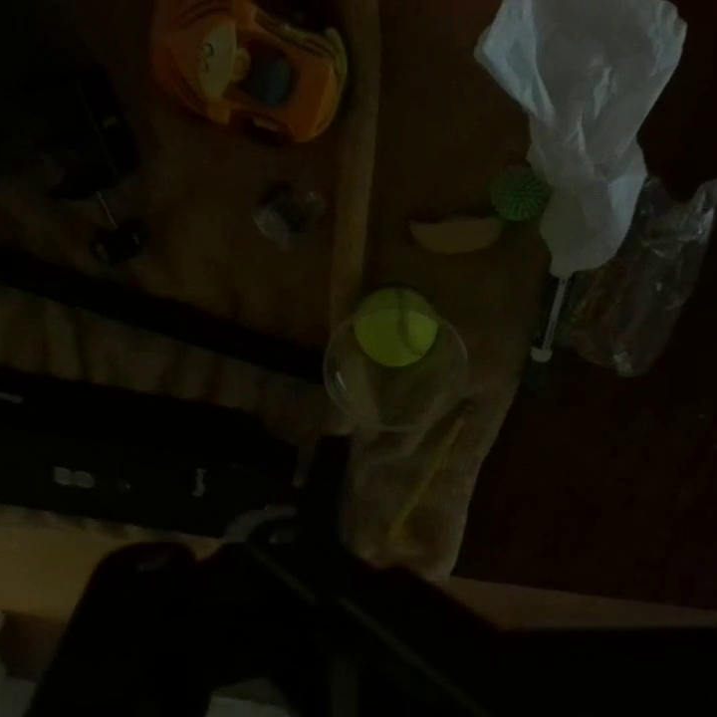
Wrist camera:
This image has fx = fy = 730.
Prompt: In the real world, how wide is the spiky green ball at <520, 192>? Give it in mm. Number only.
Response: 38

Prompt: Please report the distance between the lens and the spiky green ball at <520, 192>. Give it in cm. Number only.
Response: 49.9

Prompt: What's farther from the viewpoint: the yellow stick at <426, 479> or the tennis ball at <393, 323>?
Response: yellow stick

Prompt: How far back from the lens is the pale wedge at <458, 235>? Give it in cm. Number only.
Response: 52.8

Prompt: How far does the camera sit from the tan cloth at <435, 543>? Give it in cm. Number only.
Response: 69.1

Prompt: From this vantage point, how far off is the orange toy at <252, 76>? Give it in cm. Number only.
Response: 43.9

